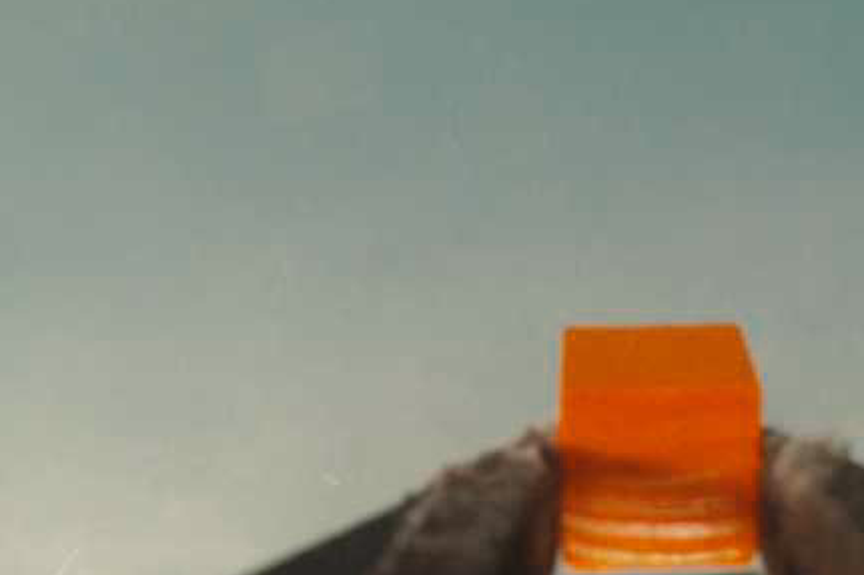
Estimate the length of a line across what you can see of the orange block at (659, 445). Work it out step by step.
True span ≈ 2.2 cm
Endpoints: (560, 448), (758, 444)
Apparent span = √((758 − 560)² + (448 − 444)²) = 198 px
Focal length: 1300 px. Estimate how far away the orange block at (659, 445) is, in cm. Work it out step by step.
Depth = focal length × true span ÷ apparent span = 1300 × 2.2 ÷ 198 = 14.4 cm
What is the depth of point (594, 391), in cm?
14.0
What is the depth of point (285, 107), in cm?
29.6
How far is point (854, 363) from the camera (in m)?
0.318
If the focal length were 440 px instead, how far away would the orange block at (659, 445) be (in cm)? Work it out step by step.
Depth = focal length × true span ÷ apparent span = 440 × 2.2 ÷ 198 = 4.9 cm
